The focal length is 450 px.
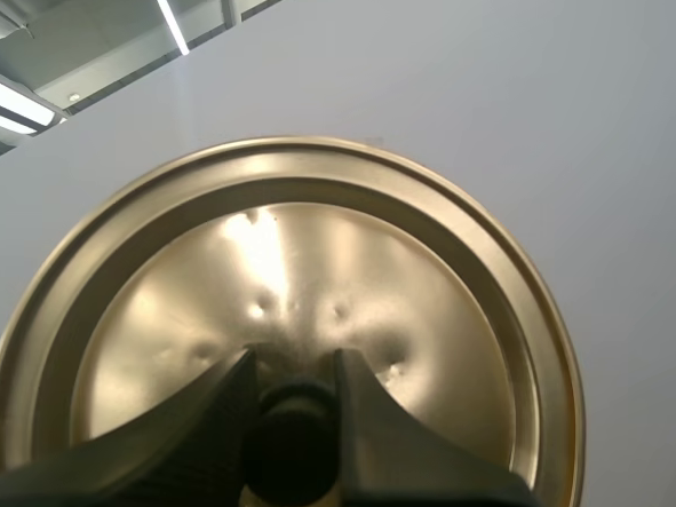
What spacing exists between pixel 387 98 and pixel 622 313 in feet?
0.77

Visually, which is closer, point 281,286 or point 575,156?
point 281,286

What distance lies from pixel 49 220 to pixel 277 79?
0.638ft

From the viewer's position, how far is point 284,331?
0.13 meters

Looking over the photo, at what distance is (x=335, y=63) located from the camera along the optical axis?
1.130 feet

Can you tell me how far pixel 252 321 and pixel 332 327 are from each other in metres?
0.02

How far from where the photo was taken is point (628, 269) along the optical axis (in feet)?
1.06

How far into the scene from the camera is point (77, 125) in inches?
12.98

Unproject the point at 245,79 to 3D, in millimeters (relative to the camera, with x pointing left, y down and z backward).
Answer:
(71, -133, -339)

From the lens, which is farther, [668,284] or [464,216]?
[668,284]

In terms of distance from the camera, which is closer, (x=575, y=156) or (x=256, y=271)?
(x=256, y=271)

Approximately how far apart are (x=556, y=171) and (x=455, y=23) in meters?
0.14

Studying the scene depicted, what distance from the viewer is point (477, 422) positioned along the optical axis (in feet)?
0.45

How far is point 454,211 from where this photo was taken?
0.14m

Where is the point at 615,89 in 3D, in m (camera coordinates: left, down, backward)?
(-0.219, -0.129, -0.347)

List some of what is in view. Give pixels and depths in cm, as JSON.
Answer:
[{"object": "golden lid", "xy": [279, 329], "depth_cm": 13.4}]

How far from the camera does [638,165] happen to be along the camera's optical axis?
1.105 feet

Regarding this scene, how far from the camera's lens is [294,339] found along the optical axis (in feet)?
0.44
